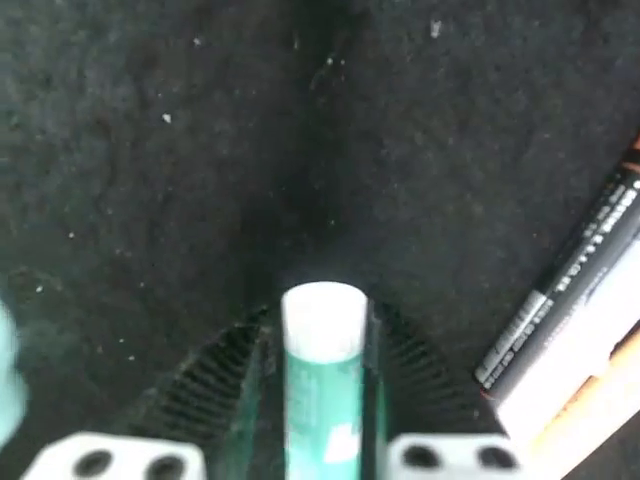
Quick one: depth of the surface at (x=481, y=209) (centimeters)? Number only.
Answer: 11.2
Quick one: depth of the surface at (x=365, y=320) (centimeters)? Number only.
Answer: 11.7
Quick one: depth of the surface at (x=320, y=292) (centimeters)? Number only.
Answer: 11.6
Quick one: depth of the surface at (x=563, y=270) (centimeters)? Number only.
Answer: 11.4
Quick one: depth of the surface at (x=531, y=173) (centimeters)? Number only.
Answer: 10.9
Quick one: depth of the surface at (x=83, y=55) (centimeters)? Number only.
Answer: 9.9
